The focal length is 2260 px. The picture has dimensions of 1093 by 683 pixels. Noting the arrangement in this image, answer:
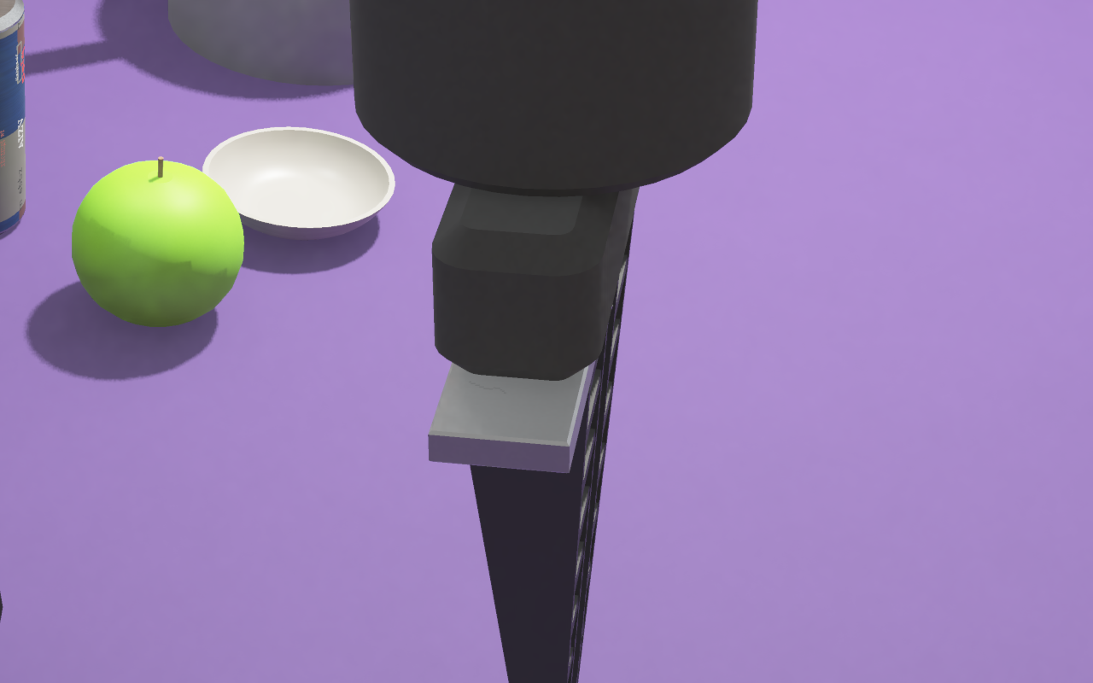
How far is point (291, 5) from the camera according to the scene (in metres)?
1.28

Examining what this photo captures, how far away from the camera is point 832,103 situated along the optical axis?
1370 mm

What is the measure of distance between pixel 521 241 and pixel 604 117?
0.02 meters

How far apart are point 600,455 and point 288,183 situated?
0.80m

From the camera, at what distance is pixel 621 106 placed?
351 mm

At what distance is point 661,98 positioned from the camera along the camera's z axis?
1.159 ft

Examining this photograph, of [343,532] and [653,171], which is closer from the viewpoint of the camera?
[653,171]

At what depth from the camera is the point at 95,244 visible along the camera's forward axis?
105.3cm

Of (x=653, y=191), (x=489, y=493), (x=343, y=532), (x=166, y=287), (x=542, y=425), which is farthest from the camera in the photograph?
(x=653, y=191)

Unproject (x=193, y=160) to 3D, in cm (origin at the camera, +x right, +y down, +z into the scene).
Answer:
(-19.1, -9.8, 122.5)

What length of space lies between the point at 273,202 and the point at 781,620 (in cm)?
38.0

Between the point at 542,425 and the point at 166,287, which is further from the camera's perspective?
the point at 166,287

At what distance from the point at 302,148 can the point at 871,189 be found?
32.6cm

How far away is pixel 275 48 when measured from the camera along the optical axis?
50.91 inches

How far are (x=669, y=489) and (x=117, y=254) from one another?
0.912 ft

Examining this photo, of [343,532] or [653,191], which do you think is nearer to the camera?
[343,532]

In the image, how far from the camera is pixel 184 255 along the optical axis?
3.447 feet

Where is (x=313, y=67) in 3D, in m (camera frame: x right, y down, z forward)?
(-0.134, -0.158, 1.301)

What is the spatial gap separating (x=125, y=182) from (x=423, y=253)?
0.18m

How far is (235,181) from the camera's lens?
119.6 centimetres

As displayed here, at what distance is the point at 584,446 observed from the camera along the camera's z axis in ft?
1.25

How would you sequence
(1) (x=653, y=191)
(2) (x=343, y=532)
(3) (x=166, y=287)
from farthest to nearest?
(1) (x=653, y=191), (3) (x=166, y=287), (2) (x=343, y=532)

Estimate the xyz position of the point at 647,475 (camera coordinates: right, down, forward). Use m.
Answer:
(0.047, 0.062, 1.049)
